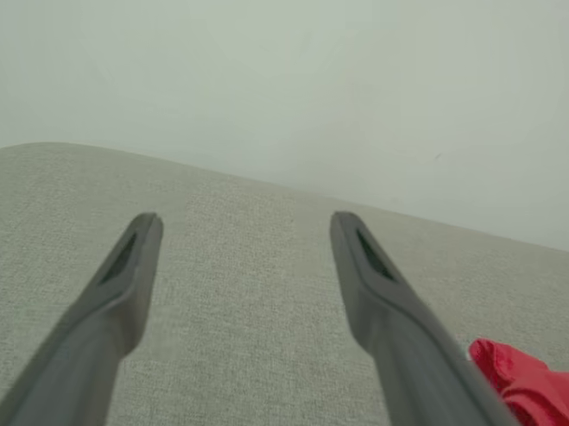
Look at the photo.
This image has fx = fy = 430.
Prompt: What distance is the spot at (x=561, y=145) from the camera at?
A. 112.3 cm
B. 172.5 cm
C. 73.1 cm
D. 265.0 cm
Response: C.

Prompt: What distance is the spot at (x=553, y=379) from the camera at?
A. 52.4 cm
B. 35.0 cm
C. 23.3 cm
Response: C.

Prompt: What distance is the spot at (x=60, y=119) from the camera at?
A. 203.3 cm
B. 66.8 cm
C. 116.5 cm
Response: B.

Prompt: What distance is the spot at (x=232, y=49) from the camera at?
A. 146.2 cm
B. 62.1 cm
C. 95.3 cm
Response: B.

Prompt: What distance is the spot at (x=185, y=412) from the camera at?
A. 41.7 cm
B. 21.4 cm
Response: B.

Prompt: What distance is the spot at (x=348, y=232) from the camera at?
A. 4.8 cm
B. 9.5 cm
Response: B.

